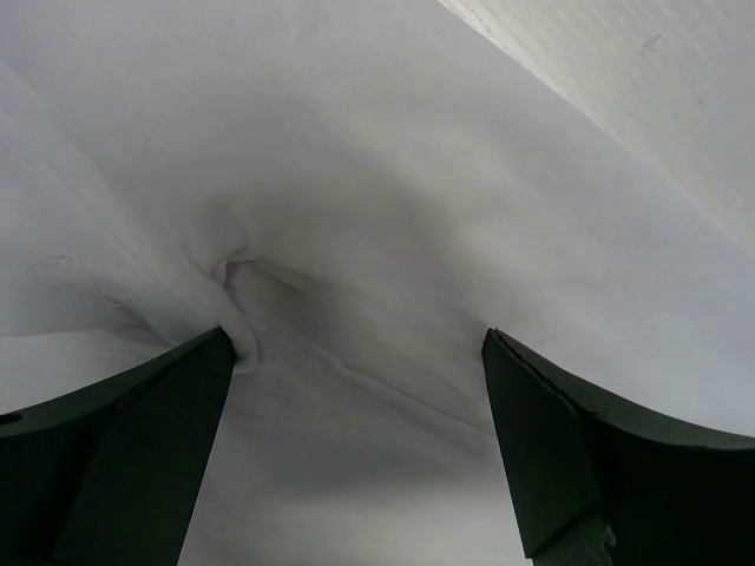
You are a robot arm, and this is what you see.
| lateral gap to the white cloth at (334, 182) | left: 0.3 in |
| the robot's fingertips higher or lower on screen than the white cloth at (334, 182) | lower |
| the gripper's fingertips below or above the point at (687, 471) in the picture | above |
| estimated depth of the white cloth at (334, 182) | 5.4 in |
